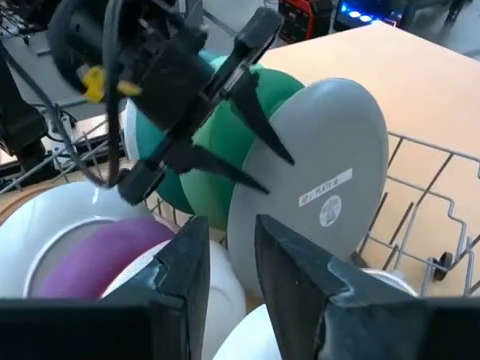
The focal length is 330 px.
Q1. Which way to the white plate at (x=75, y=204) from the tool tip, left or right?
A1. left

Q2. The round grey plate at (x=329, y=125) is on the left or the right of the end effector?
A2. right

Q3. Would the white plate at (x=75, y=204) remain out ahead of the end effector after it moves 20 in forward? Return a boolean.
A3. false

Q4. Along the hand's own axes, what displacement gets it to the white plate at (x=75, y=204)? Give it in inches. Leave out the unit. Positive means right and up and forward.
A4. [-5.2, -3.3, 8.0]

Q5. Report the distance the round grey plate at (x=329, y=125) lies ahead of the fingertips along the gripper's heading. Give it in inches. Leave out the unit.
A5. 8.5

